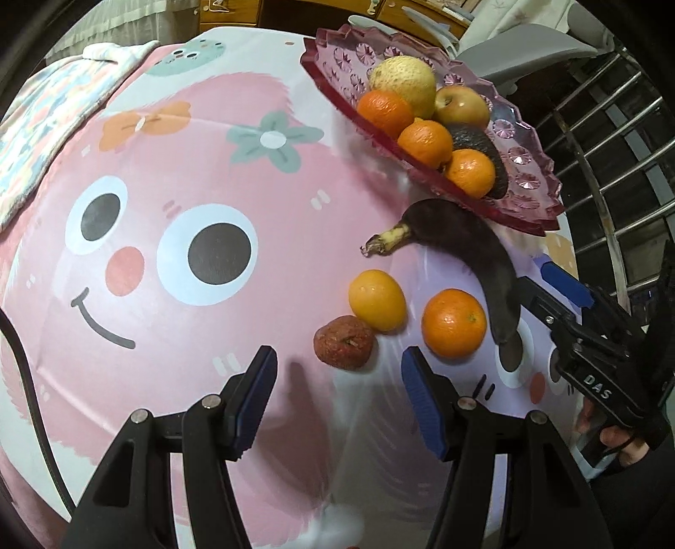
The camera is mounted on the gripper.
What's the spatial distance between the pink cartoon-face cloth at x=203, y=237 and the blackened banana at x=476, y=253? A rough figure will do.
=> about 0.20 m
How much jaw opening does the small brown wrinkled fruit at x=343, y=343 require? A rough figure will do.
=> about 0.03 m
How far back from the lens is the yellow-orange fruit at x=377, y=300? A rough figure will do.
=> about 0.14 m
What's the distance between the small brown wrinkled fruit at x=343, y=343 and the yellow-orange fruit at x=377, y=300? A rough figure will do.
=> about 0.03 m
